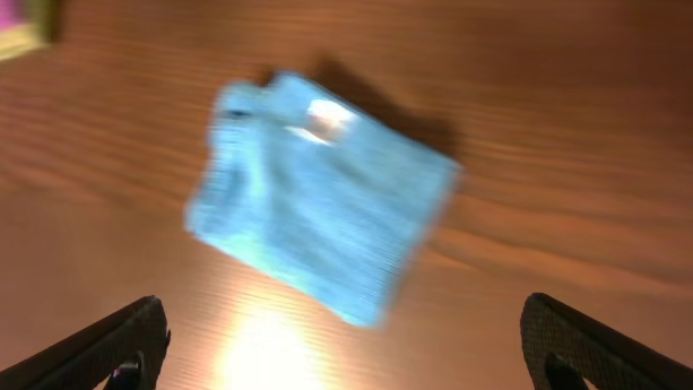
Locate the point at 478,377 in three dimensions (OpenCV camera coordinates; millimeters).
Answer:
(90, 124, 252)

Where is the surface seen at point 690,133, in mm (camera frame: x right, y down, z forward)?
(216, -38, 234)

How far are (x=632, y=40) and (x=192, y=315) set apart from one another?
0.364 meters

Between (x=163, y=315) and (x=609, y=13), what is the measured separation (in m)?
0.304

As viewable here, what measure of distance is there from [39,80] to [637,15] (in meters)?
0.455

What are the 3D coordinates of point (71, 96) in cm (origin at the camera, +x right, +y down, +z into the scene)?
(-23.0, -8.2, 29.7)

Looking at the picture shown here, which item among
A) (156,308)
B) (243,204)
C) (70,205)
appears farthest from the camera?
(70,205)

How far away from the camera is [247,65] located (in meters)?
0.275

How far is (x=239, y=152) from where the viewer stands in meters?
0.233

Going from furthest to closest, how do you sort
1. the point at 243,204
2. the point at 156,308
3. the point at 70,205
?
the point at 70,205
the point at 243,204
the point at 156,308

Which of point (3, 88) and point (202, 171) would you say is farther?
point (3, 88)

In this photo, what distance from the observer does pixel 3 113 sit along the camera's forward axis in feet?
1.007

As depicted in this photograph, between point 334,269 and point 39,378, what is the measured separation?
0.175 metres

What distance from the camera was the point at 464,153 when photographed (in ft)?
0.831

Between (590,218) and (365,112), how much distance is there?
0.165 metres

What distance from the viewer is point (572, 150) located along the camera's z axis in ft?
0.799

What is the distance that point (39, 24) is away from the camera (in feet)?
0.957

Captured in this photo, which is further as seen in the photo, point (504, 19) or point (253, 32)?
point (253, 32)

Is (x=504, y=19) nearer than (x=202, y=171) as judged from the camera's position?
Yes

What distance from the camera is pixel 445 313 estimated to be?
0.255 metres

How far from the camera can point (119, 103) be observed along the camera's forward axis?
0.291 m

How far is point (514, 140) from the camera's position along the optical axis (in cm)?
24.9

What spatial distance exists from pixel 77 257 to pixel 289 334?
0.625 feet
